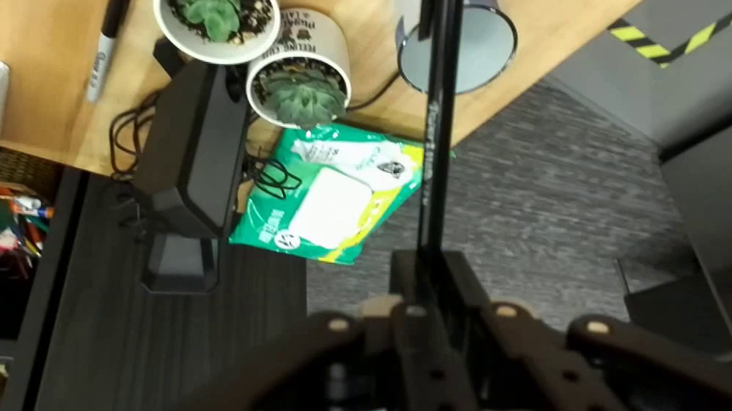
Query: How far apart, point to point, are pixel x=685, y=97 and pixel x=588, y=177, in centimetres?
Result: 53.5
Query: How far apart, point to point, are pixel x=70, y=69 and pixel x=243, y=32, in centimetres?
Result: 17.6
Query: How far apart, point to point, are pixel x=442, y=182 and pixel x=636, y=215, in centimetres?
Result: 309.5
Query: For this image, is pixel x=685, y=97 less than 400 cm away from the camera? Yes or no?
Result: yes
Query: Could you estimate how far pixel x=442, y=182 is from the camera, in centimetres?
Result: 15.4
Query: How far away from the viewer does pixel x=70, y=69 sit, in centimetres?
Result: 44.8
